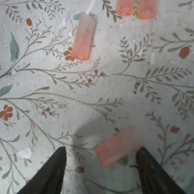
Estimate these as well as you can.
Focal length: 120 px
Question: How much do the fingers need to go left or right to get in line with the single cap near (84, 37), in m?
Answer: 0.015 m left

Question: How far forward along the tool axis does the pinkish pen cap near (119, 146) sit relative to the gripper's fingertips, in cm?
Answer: 0.6 cm

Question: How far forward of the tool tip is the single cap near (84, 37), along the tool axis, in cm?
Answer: 5.1 cm

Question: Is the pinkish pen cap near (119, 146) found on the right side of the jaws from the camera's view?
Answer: yes

